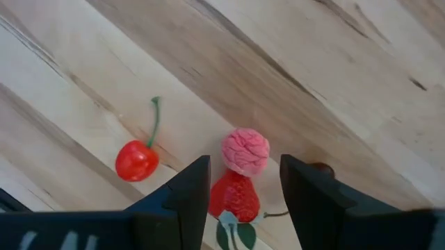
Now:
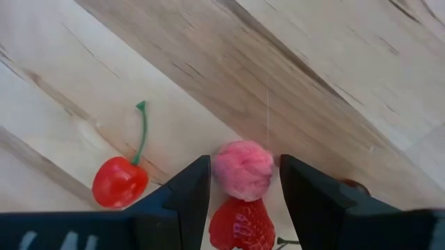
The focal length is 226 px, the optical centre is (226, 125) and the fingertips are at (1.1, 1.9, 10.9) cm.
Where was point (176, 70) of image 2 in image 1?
[183, 72]
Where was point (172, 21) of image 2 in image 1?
[180, 34]
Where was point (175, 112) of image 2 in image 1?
[182, 106]
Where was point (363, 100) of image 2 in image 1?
[331, 98]
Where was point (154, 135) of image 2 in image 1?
[165, 124]
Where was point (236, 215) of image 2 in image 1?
[228, 188]
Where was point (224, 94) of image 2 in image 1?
[220, 92]
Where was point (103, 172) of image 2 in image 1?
[124, 152]
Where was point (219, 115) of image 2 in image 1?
[217, 109]
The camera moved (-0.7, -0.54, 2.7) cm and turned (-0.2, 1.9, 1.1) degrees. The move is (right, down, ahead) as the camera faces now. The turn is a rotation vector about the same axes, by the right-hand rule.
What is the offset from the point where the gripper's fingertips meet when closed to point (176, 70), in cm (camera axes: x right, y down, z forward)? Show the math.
In image 1: (183, 72)
Lens distortion: small
Corrected for the turn = (183, 72) rotated by (0.2, -1.9, -1.1) degrees = (174, 72)
Parallax in x = 174 - 176 = -2 px, too small to triangulate
Estimated depth ≈ 10.3 cm
Right of the camera = (x - centre x) × depth / focal length = (176 - 226) × 10.3 / 226 = -2.3 cm
Down from the camera = (y - centre y) × depth / focal length = (70 - 125) × 10.3 / 226 = -2.5 cm
Offset = (right, down, depth) - fingertips = (-2.3, -2.5, 10.3) - (1.1, 1.9, 10.9) = (-3.4, -4.4, -0.6) cm
Between the fingers? no
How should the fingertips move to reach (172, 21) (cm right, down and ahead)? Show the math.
In image 1: (180, 34)
Lens distortion: small, but the point shifts too little to triangulate reliably
Estimated depth ≈ 9.6 cm
Right of the camera = (x - centre x) × depth / focal length = (172 - 226) × 9.6 / 226 = -2.3 cm
Down from the camera = (y - centre y) × depth / focal length = (21 - 125) × 9.6 / 226 = -4.4 cm
Offset = (right, down, depth) - fingertips = (-2.3, -4.4, 9.6) - (1.1, 1.9, 10.9) = (-3.4, -6.3, -1.3) cm
Between the fingers? no
